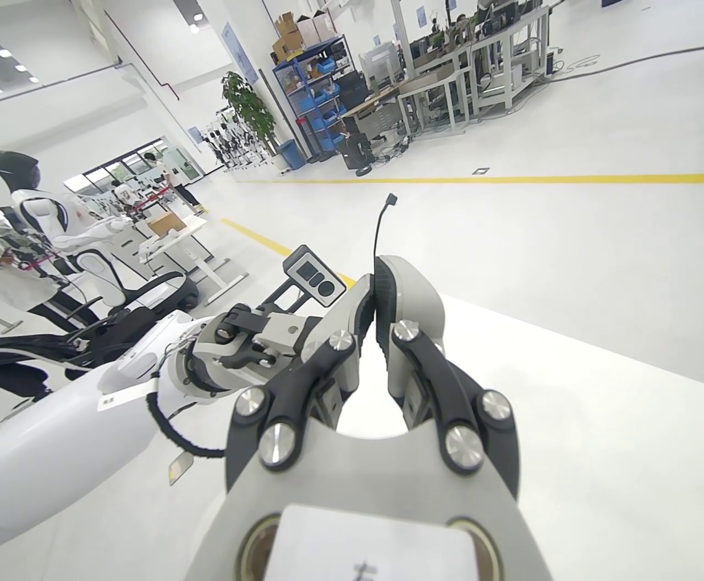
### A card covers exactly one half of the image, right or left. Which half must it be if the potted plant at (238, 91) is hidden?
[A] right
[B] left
B

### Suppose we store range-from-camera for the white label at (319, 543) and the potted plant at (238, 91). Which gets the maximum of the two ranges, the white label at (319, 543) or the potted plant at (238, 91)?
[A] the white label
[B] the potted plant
B

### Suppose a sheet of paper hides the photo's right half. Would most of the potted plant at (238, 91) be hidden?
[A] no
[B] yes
A

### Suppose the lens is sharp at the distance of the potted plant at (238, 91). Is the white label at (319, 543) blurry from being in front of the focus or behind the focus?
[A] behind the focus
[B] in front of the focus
B

